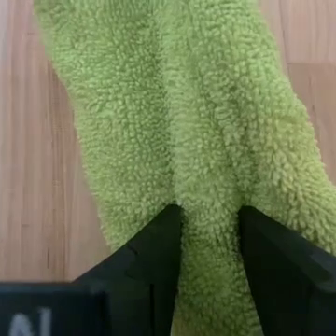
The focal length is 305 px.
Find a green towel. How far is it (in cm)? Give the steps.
Pixel: (209, 191)
Edge pixels: (97, 205), (298, 99)
Span in the image = √((298 - 97)² + (205 - 99)²) = 227 px
Physical span ≈ 8.3 cm
Distance from the camera = focal length × physical span / span in the image = 305 × 8.3 / 227 = 11.2 cm
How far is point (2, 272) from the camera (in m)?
0.109
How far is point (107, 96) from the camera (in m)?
0.117
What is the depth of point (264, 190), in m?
0.104
